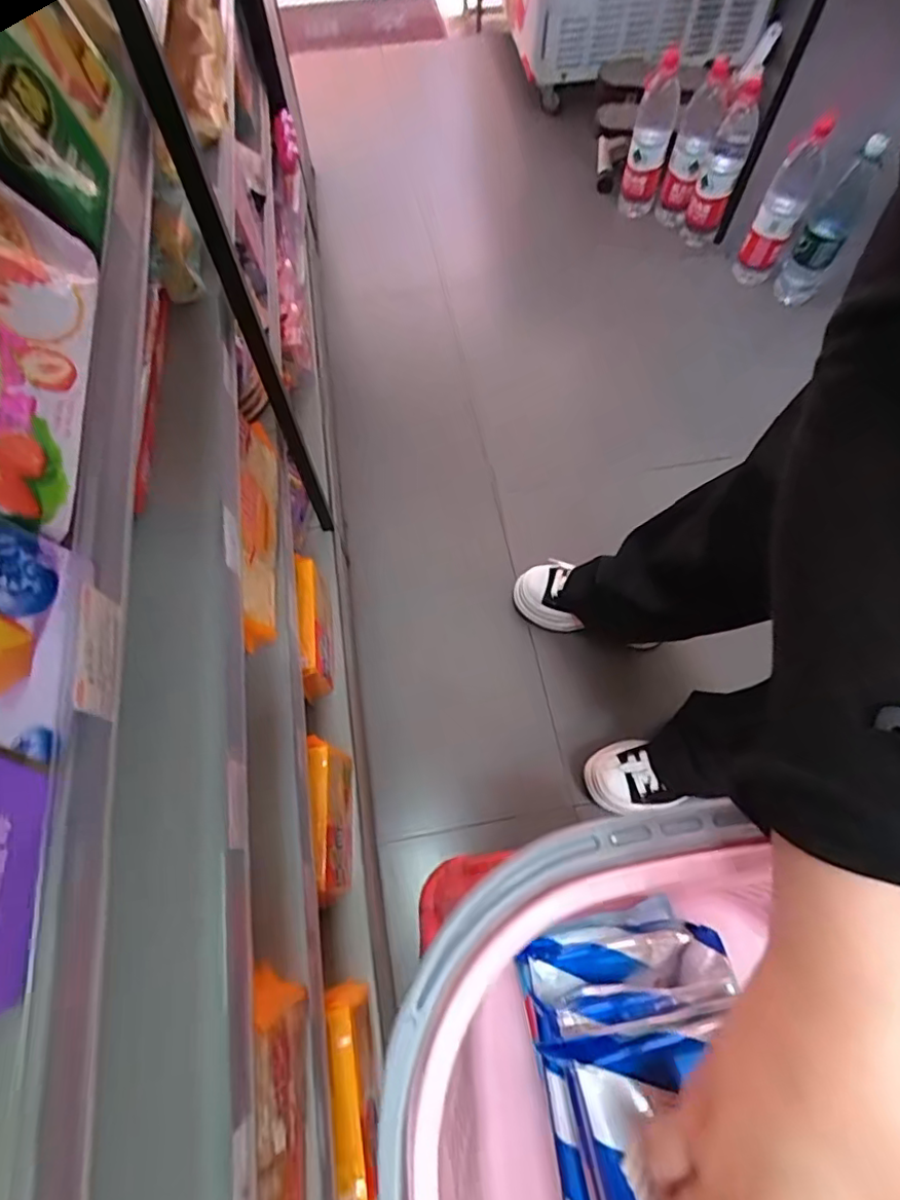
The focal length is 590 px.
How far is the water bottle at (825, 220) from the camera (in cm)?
124.8
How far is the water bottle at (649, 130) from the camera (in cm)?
139.5
